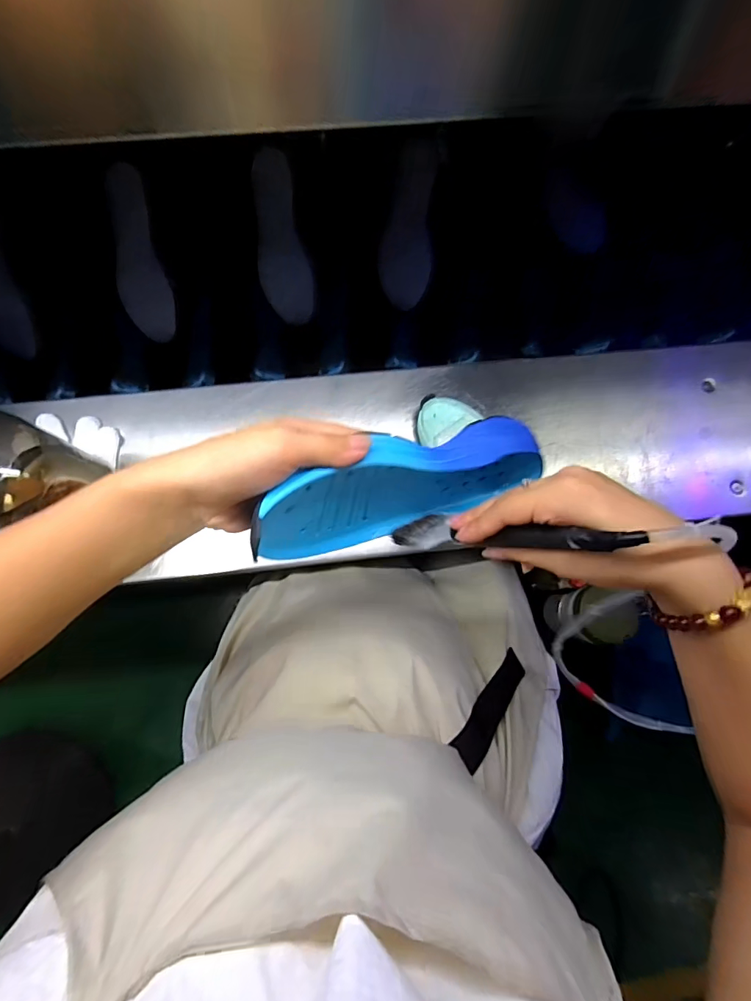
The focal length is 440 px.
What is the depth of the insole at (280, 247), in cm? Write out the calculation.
Endpoints: (258, 152), (298, 326)
Real size ≈ 24.3 cm
Size in the image = √((298 - 258)² + (326 - 152)²) = 179 px
Depth = focal length · real size / size in the image = 440 · 24.3 / 179 = 59.7 cm
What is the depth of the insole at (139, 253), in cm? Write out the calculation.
Endpoints: (113, 164), (163, 344)
Real size ≈ 25.0 cm
Size in the image = √((163 - 113)² + (344 - 164)²) = 187 px
Depth = focal length · real size / size in the image = 440 · 25.0 / 187 = 58.8 cm
